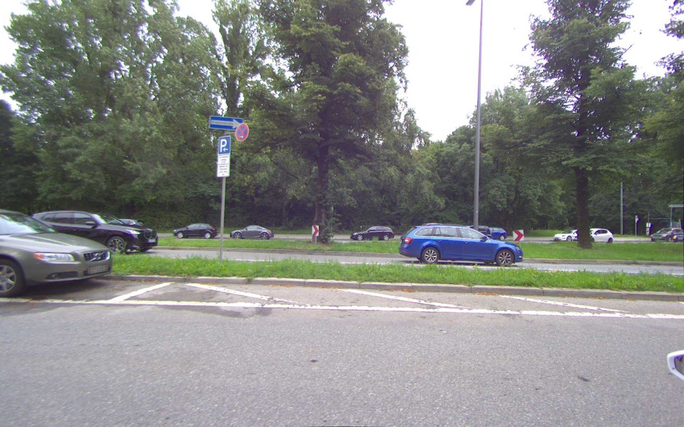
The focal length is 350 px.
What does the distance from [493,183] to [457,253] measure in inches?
1322

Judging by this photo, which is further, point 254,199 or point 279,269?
point 254,199

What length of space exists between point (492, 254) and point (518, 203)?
41.1 metres

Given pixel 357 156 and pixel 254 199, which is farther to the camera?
pixel 254 199

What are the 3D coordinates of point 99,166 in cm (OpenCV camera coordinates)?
(-2581, -504, 3693)

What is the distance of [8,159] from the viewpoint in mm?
39327

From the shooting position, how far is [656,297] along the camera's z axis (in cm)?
679

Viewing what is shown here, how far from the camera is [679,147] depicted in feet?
66.9

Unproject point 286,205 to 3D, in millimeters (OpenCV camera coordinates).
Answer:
(-8457, -1439, 50839)

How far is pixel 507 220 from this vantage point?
4915cm

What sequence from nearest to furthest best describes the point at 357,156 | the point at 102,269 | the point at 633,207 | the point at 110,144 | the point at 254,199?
the point at 102,269, the point at 357,156, the point at 110,144, the point at 254,199, the point at 633,207

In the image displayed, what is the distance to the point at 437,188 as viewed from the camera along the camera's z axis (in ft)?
160

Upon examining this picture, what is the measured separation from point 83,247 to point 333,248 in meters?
10.6

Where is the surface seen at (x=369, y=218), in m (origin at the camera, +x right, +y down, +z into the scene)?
(3.14, 0.32, 44.51)

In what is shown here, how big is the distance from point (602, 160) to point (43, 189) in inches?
1969

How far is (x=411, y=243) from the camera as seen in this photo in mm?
13015

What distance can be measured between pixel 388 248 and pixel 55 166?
41615mm

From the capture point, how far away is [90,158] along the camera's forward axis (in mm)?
36958

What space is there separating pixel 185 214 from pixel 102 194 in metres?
8.80

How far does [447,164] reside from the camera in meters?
48.7

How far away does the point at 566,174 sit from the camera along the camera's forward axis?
22833mm

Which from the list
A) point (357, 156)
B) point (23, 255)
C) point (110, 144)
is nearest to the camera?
point (23, 255)

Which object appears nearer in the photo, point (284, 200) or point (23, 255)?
point (23, 255)
